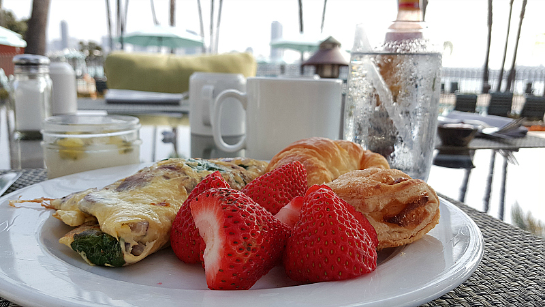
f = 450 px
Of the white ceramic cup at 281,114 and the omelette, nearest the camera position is the omelette.
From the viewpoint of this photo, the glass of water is thirty-eight centimetres away.
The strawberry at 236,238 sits twenty-one centimetres from the camera.
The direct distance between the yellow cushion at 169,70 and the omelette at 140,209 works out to one hundred twenty-one centimetres.
